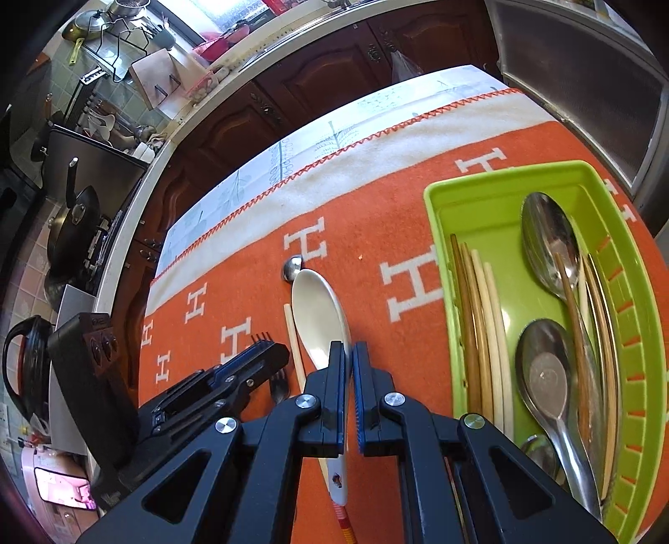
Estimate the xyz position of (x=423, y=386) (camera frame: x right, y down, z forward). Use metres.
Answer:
(0.046, 0.062, 0.143)

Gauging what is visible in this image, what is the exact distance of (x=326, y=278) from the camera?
20.5 cm

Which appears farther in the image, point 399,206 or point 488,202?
point 399,206

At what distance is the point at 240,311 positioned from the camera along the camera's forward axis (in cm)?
24.0

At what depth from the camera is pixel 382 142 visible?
0.793ft

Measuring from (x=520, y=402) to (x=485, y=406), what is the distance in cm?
2.2

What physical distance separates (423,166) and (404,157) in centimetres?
2.4

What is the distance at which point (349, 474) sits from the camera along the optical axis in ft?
0.45

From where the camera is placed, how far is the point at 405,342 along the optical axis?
0.16 meters

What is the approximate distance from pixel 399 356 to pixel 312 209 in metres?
0.16

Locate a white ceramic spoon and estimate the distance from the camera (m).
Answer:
(320, 318), 0.135 m

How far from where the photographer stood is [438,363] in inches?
5.68

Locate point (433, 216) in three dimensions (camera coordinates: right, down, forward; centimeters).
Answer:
(4.6, -3.6, 12.9)

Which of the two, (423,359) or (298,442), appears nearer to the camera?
(298,442)

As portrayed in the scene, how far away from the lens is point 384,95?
291 millimetres

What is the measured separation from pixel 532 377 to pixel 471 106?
0.888 ft

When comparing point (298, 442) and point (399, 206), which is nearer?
point (298, 442)

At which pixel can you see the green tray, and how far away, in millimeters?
[439, 251], 120 millimeters

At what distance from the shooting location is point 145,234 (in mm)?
504
